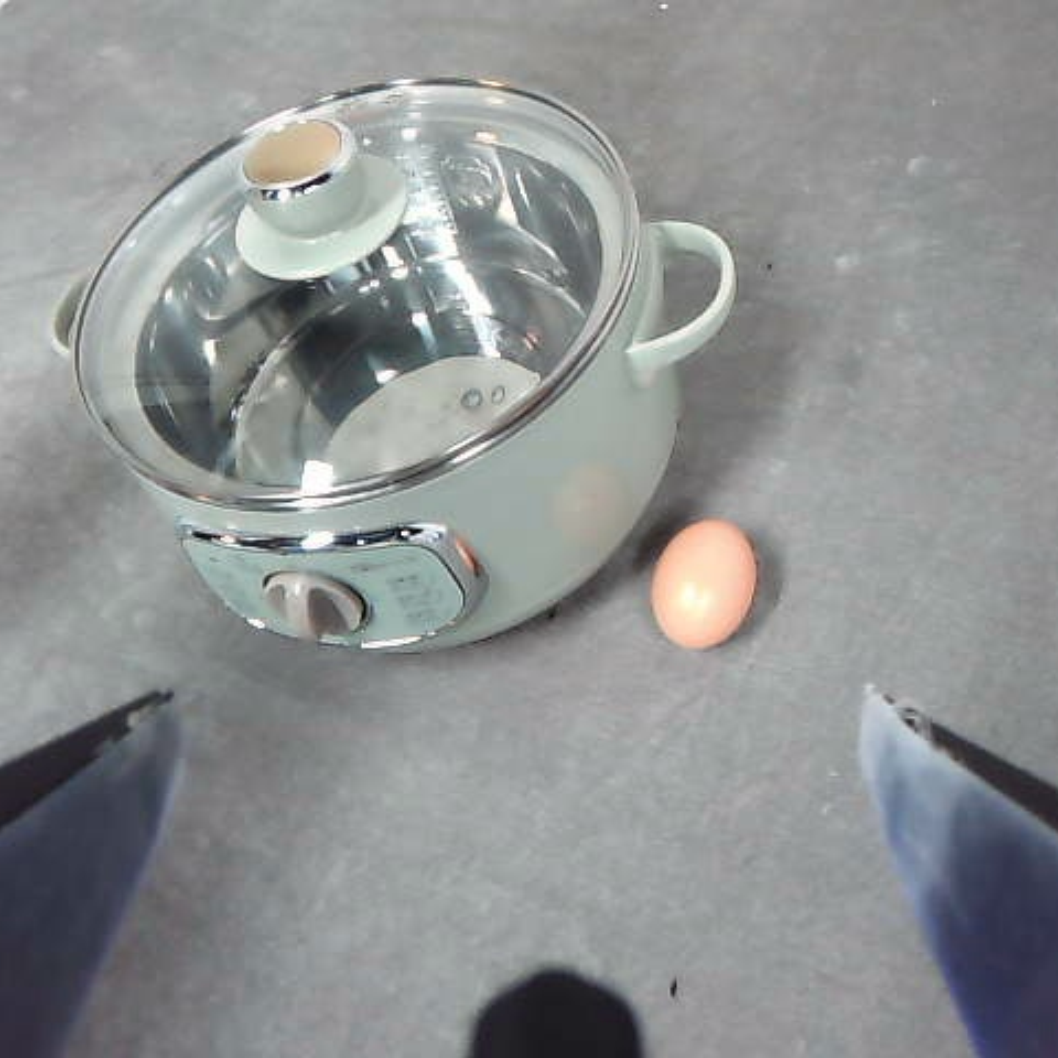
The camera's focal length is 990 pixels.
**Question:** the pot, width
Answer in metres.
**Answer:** 0.243

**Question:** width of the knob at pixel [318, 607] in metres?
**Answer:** 0.038

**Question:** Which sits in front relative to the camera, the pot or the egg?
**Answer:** egg

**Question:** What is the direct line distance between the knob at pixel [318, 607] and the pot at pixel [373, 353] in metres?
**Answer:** 0.187

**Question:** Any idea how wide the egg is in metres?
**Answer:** 0.042

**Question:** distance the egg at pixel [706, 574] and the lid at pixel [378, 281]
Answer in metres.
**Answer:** 0.222

